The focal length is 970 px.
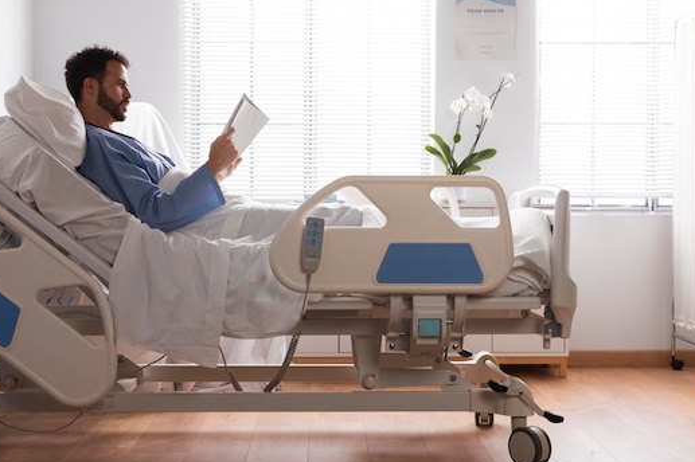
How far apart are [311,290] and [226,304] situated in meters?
0.24

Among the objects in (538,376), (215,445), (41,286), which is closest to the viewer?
(41,286)

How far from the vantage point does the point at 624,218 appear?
14.7 feet

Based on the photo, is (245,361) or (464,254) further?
(245,361)

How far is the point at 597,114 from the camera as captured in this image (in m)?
4.59

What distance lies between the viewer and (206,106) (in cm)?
450

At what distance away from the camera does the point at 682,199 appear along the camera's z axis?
13.8ft

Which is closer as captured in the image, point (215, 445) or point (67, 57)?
point (215, 445)

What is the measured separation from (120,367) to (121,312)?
277 millimetres

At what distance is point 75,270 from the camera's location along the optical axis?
237cm

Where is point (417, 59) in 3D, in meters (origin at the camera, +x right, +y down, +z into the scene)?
(0.33, -0.81, 4.56)

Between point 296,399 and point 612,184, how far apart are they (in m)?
2.63

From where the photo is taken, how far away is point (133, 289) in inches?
96.6

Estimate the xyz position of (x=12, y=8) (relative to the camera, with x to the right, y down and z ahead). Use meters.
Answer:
(-1.42, -0.94, 4.07)

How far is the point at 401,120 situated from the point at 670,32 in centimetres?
134

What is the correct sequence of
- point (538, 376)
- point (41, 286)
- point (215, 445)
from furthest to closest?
1. point (538, 376)
2. point (215, 445)
3. point (41, 286)

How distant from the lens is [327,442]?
294cm

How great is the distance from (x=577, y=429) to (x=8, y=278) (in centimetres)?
180

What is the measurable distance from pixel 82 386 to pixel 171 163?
3.65ft

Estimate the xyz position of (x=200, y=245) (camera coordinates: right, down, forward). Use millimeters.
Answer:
(-382, 37, 2526)

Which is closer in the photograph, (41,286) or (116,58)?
(41,286)

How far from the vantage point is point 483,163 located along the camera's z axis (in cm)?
444

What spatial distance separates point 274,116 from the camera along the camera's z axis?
4537 mm
